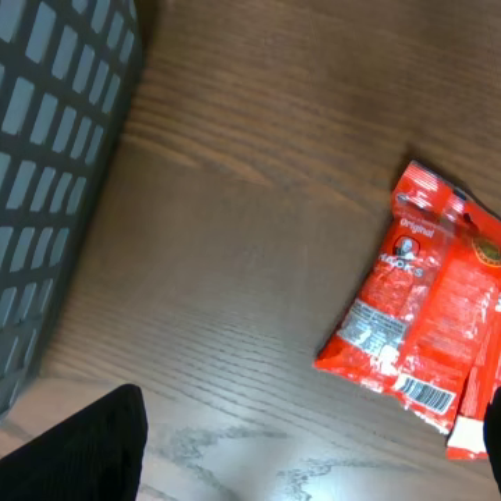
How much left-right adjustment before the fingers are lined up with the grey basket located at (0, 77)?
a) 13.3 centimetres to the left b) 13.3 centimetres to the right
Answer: a
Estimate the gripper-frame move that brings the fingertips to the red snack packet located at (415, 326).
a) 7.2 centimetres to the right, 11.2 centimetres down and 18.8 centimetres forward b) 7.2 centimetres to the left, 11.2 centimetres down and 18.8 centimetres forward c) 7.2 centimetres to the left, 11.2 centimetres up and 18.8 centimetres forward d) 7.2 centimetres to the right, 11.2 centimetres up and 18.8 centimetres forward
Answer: a
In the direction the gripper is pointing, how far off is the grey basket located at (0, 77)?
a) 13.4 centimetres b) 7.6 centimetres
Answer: a
